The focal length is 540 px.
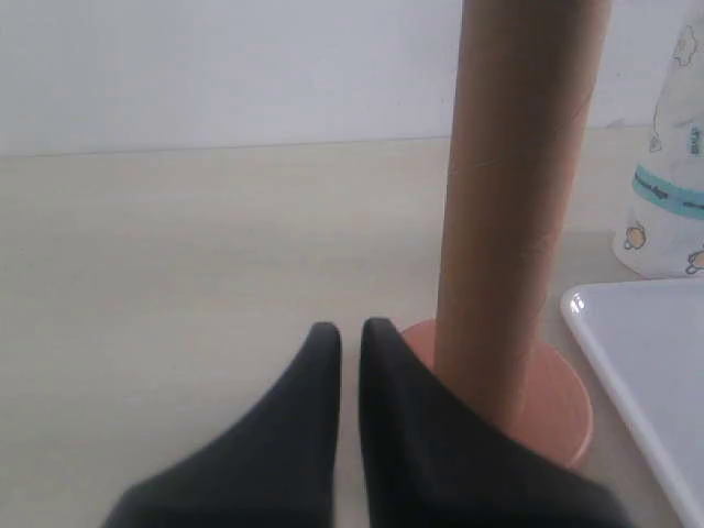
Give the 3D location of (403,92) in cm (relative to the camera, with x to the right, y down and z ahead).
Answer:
(6.4, -17.7, 65.5)

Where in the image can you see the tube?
[517,198]

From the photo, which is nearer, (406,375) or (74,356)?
(406,375)

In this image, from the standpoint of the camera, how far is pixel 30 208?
1.883 ft

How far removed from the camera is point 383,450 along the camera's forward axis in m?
0.081

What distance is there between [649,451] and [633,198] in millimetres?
205

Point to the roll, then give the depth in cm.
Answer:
(671, 165), 39.0 cm

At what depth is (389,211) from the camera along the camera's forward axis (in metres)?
0.539

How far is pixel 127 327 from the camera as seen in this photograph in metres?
0.411

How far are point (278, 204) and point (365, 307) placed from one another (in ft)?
0.624

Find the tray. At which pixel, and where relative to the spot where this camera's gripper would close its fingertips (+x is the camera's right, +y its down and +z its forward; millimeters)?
(649,375), offset (189, 55, 228)

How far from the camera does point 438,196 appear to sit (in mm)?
561

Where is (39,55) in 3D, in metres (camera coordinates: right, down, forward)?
(-0.351, -0.208, 0.619)

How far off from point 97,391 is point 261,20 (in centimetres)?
42.6

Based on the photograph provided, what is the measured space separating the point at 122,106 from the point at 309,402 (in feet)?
2.161

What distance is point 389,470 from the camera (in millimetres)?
73

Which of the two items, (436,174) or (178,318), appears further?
(436,174)

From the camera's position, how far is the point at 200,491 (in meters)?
0.055

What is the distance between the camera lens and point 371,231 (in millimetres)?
509

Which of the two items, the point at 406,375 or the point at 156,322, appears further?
the point at 156,322
